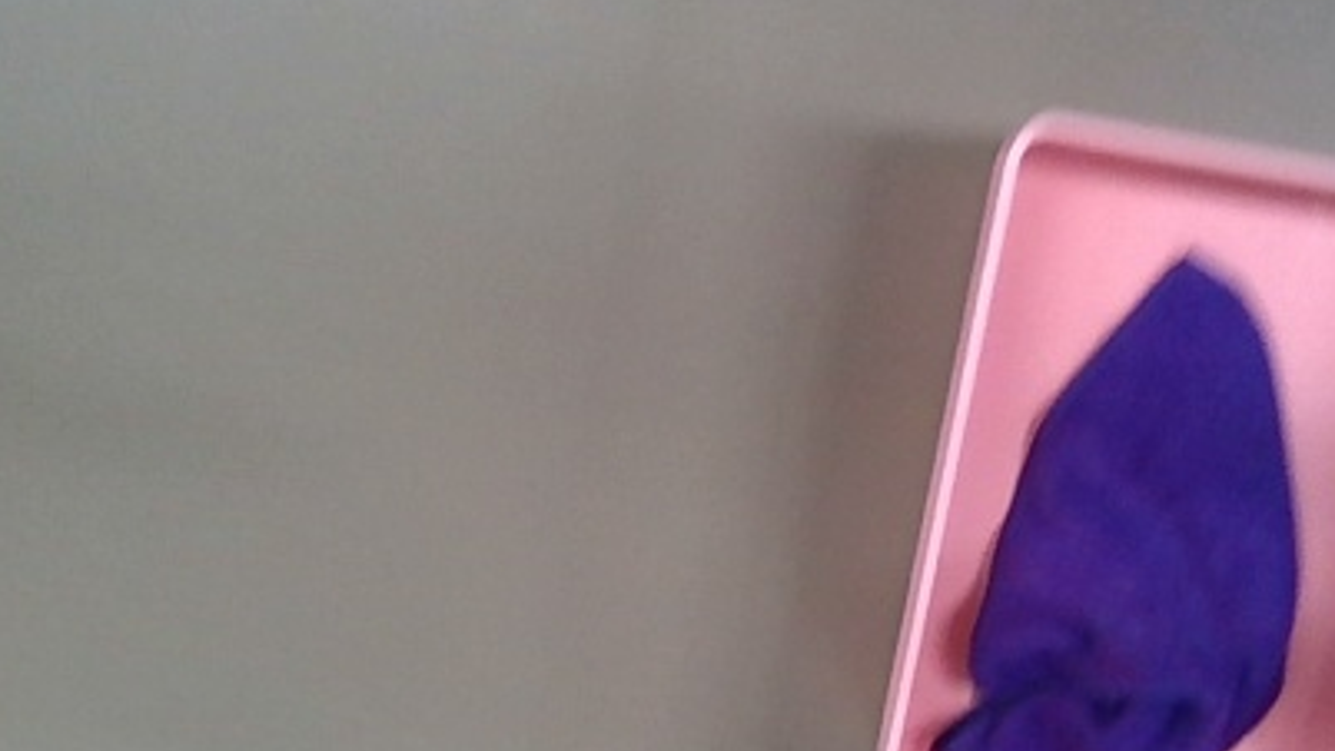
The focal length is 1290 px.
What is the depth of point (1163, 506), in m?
0.558
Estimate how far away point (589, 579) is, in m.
0.601
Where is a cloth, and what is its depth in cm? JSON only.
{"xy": [1137, 546], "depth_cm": 56.1}
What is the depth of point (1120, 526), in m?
0.560
